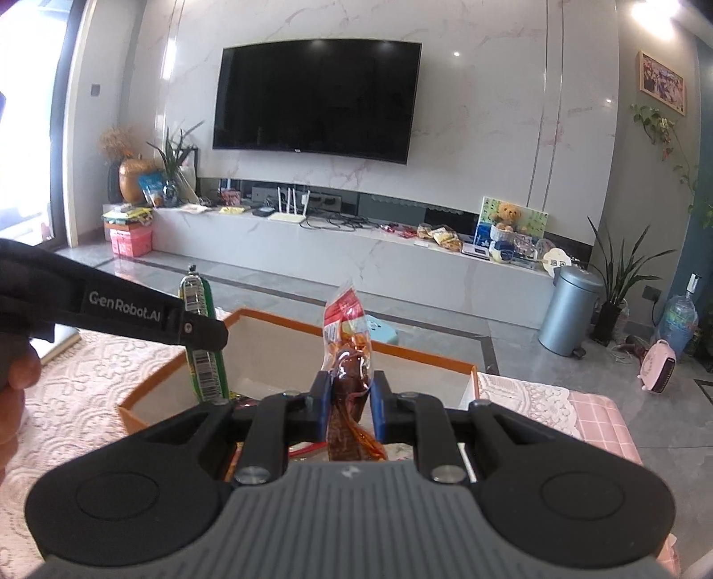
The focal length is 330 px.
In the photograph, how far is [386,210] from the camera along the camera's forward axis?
1.858 meters

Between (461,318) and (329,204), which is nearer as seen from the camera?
(461,318)

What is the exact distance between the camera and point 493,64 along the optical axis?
4.327 ft

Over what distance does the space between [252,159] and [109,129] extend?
1.337m

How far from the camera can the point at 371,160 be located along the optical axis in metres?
1.707

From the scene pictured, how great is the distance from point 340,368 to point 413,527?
0.093 m

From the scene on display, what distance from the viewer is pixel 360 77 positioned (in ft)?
4.742

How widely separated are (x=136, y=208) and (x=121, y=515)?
94.57 inches

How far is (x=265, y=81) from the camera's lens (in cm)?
154.8

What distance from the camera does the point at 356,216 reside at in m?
1.903

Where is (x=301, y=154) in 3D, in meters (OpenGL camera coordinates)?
(-0.289, 0.839, -1.775)

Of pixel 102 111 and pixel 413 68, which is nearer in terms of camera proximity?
pixel 413 68

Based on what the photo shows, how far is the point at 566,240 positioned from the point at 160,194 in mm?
2549

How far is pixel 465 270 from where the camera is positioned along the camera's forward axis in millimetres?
1573

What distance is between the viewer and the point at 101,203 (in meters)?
2.086

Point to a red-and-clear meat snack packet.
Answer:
(346, 356)

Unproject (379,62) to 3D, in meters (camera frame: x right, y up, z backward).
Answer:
(0.140, 1.220, -1.388)

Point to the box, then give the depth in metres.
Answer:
(417, 357), 0.354 metres

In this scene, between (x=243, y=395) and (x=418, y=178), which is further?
(x=418, y=178)
